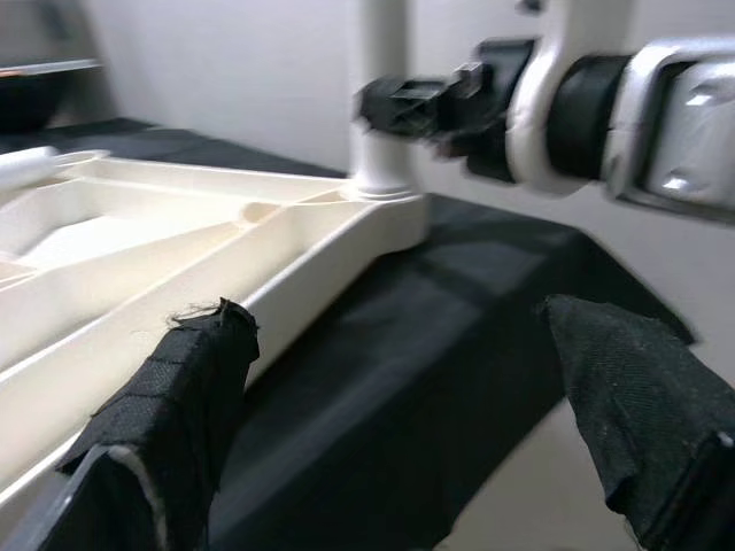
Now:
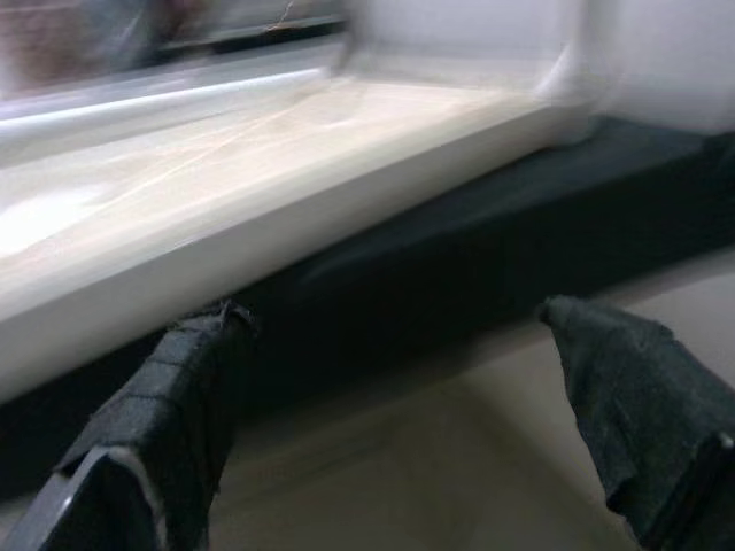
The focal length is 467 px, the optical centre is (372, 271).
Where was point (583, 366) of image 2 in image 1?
on the gripper
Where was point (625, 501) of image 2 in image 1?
on the gripper
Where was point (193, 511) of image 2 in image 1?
on the gripper
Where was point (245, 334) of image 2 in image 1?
on the gripper
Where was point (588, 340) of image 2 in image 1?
on the gripper
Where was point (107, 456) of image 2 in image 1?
on the gripper
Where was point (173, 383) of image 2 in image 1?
on the gripper
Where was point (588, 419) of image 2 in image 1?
on the gripper
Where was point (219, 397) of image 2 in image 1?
on the gripper
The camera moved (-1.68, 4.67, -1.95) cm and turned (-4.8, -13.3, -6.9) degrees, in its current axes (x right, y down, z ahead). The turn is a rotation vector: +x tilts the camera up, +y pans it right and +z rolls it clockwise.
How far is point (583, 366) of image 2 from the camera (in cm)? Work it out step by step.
Same point in image 1: it moves with the camera, so can't triangulate
Estimated depth ≈ 8.7 cm
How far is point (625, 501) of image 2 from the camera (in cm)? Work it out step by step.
Same point in image 1: it moves with the camera, so can't triangulate
Estimated depth ≈ 7.4 cm
